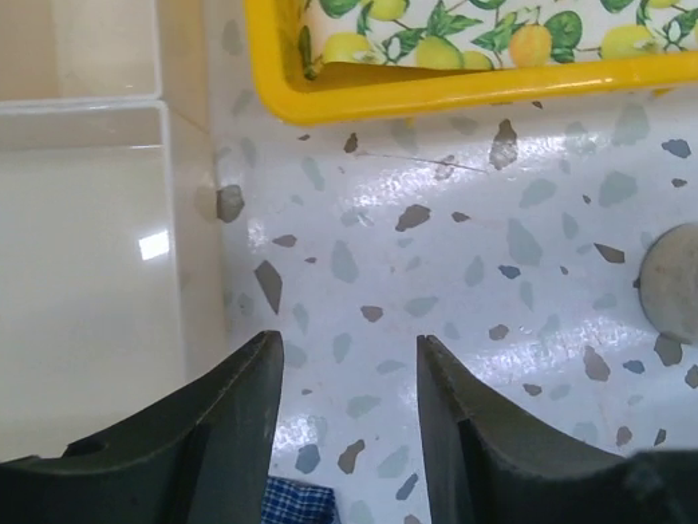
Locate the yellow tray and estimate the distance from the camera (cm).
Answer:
(503, 83), 19.8 cm

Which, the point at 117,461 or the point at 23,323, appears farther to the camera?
the point at 23,323

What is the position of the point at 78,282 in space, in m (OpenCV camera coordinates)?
(-0.131, 0.010, 0.258)

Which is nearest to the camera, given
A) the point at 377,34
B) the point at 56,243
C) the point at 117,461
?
the point at 117,461

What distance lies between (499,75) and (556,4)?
0.069 m

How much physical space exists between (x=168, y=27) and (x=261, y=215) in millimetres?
94

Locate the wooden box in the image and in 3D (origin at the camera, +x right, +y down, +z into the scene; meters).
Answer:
(47, 282), at (-0.144, 0.010, 0.256)

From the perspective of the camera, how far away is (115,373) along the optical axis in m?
0.264

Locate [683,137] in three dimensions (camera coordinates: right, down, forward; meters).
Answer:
(0.174, -0.065, 0.259)

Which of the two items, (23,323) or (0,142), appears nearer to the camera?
(0,142)

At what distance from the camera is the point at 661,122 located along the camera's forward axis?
0.259 m

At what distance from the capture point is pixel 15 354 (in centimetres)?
25.8

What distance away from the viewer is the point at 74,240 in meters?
0.257

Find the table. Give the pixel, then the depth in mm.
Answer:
(474, 268), 263 mm

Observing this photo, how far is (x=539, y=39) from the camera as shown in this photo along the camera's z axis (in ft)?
0.783

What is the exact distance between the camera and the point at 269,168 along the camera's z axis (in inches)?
10.23

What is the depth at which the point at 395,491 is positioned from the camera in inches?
10.62

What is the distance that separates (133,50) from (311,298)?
14.8cm

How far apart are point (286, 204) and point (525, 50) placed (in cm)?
13.6

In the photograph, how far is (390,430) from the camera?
0.879 feet
